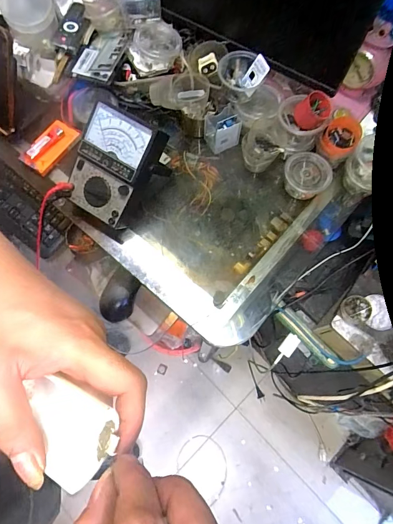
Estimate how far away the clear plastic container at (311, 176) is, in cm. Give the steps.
Opposite edges: (283, 176), (333, 176)
Real size ≈ 8.5 cm
Apparent size = 333 − 283 = 50 px
Focal length ≈ 350 px
Depth = focal length × real size ÷ apparent size = 350 × 8.5 ÷ 50 = 59.5 cm
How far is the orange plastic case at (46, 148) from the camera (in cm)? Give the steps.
Opposite edges: (69, 125), (30, 167)
Real size ≈ 10.0 cm
Apparent size = √((69 − 30)² + (167 − 125)²) = 57 px
Depth = focal length × real size ÷ apparent size = 350 × 10.0 ÷ 57 = 61.4 cm
